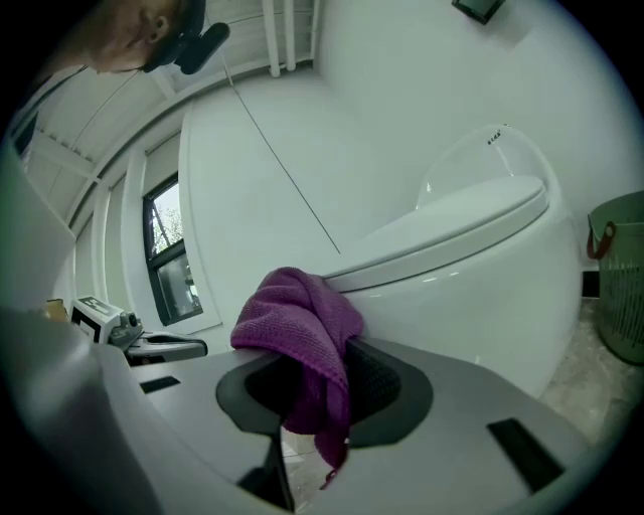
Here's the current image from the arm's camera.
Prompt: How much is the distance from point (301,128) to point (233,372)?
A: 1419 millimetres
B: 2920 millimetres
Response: A: 1419 millimetres

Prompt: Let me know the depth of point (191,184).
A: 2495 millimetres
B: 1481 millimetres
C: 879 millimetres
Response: C: 879 millimetres

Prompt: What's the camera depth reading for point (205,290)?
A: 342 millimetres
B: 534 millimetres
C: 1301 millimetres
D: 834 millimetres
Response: D: 834 millimetres

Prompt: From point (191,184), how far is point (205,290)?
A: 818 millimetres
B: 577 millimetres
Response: A: 818 millimetres

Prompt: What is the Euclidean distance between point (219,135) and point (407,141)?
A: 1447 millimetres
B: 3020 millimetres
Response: A: 1447 millimetres

